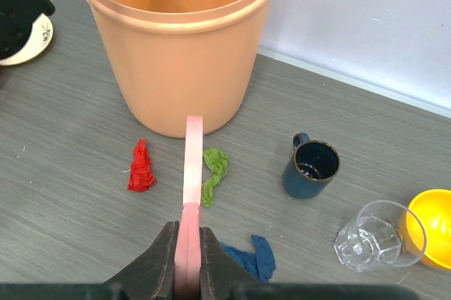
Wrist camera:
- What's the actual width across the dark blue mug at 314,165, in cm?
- About 6.7cm
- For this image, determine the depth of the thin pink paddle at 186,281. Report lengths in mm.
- About 103mm
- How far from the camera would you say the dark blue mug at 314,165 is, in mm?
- About 474mm
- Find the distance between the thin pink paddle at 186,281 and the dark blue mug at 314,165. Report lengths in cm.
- About 41.9cm
